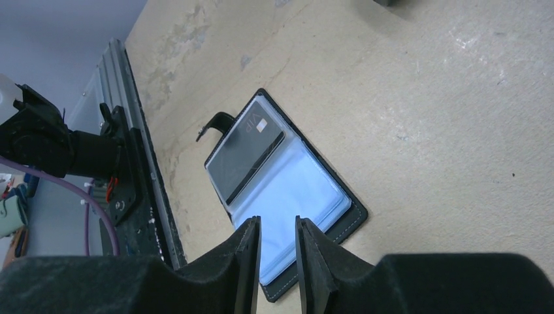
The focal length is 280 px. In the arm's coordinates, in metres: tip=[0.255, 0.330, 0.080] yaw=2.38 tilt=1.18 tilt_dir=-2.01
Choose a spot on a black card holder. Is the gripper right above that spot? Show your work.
Black card holder: pixel (351, 220)
Spot straight below the gripper: (333, 216)
Offset right in the picture ≈ 0.011 m
Offset up in the picture ≈ -0.002 m
Picture right, in the arm's axes = (cos(yaw), sin(yaw)) = (cos(2.38), sin(2.38)) = (-0.724, 0.690)
Picture up, in the arm's axes = (-sin(yaw), cos(yaw)) = (-0.690, -0.724)
Move = offset right × picture right + offset up × picture up = 0.011 × (-0.724, 0.690) + (-0.002) × (-0.690, -0.724) = (-0.007, 0.009) m
Target = tip + move = (0.255, 0.330) + (-0.007, 0.009) = (0.248, 0.339) m
Length of the move = √((-0.007)² + 0.009²) = 0.011 m
Lined up (within 0.02 m)? 0.011 < 0.02, so yes
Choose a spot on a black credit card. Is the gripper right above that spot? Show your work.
Black credit card: pixel (255, 139)
Spot straight below the gripper: (333, 216)
Offset right in the picture ≈ -0.073 m
Offset up in the picture ≈ 0.070 m
Picture right, in the arm's axes = (cos(yaw), sin(yaw)) = (cos(2.38), sin(2.38)) = (-0.724, 0.690)
Picture up, in the arm's axes = (-sin(yaw), cos(yaw)) = (-0.690, -0.724)
Move = offset right × picture right + offset up × picture up = -0.073 × (-0.724, 0.690) + 0.070 × (-0.690, -0.724) = (0.005, -0.101) m
Target = tip + move = (0.255, 0.330) + (0.005, -0.101) = (0.260, 0.229) m
Length of the move = √(0.005² + (-0.101)²) = 0.101 m
Lined up (within 0.02 m)? 0.101 ≥ 0.02, so no
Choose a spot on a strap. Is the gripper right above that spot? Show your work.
Strap: pixel (222, 121)
Spot straight below the gripper: (333, 216)
Offset right in the picture ≈ -0.119 m
Offset up in the picture ≈ 0.100 m
Picture right, in the arm's axes = (cos(yaw), sin(yaw)) = (cos(2.38), sin(2.38)) = (-0.724, 0.690)
Picture up, in the arm's axes = (-sin(yaw), cos(yaw)) = (-0.690, -0.724)
Move = offset right × picture right + offset up × picture up = -0.119 × (-0.724, 0.690) + 0.100 × (-0.690, -0.724) = (0.017, -0.155) m
Target = tip + move = (0.255, 0.330) + (0.017, -0.155) = (0.272, 0.175) m
Length of the move = √(0.017² + (-0.155)²) = 0.156 m
Lined up (within 0.02 m)? 0.156 ≥ 0.02, so no
